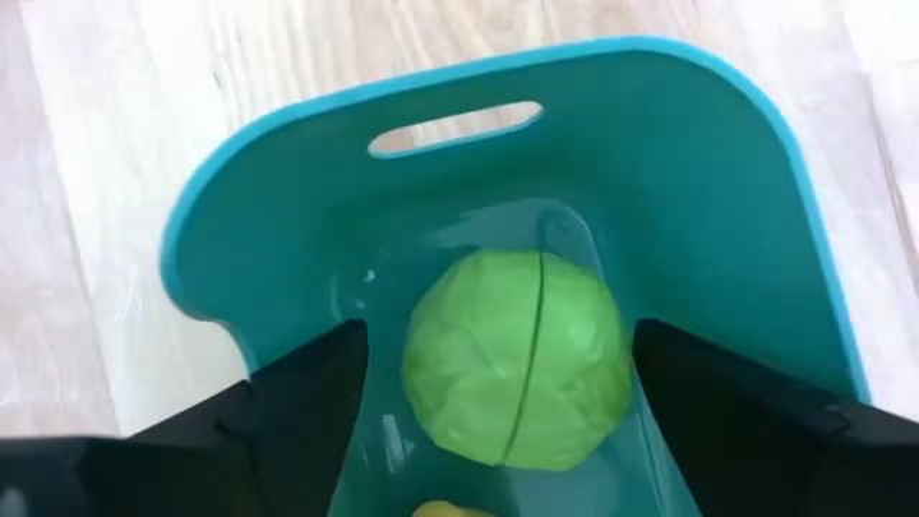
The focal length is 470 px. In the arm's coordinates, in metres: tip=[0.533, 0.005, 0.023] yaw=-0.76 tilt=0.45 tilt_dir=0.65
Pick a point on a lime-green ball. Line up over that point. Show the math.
Lime-green ball: at (519, 358)
Going straight down, the gripper lands at: (506, 344)
Gap right in the picture ≈ -0.002 m
Gap up in the picture ≈ -0.001 m
Picture right, in the arm's axes = (cos(yaw), sin(yaw)) = (cos(-0.76), sin(-0.76)) = (0.725, -0.689)
Picture up, in the arm's axes = (-sin(yaw), cos(yaw)) = (0.689, 0.725)
Move = gap right * picture right + gap up * picture up = -0.002 * (0.725, -0.689) + (-0.001) * (0.689, 0.725) = (-0.002, 0.001) m
Target = tip + move = (0.533, 0.005) + (-0.002, 0.001) = (0.531, 0.006) m
Distance to move = sqrt((-0.002)^2 + 0.001^2) = 0.002 m
Lined up to begin with (within 0.02 m)? 0.002 < 0.02, so yes
